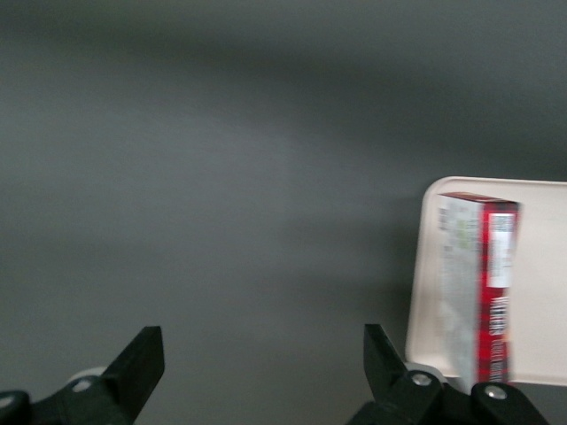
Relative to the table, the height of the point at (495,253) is 12.9 cm.
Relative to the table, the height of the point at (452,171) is 0.0 cm.
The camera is 43.8 cm above the table.
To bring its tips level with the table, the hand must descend 28.4 cm.
